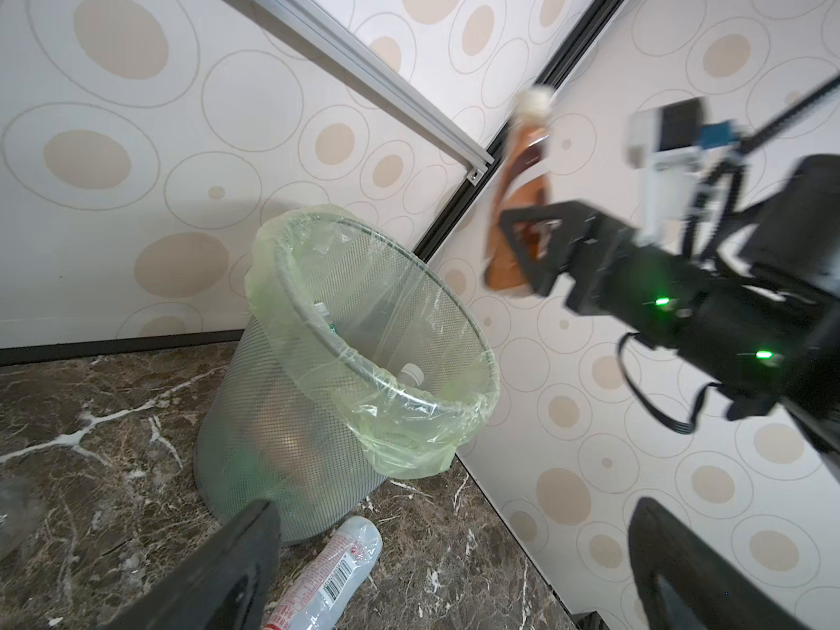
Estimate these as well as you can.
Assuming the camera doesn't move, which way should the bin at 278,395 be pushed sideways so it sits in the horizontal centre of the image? right
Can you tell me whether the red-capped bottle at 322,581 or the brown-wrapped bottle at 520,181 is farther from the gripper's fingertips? the red-capped bottle
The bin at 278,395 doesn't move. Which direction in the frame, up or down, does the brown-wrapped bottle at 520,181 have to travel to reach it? down
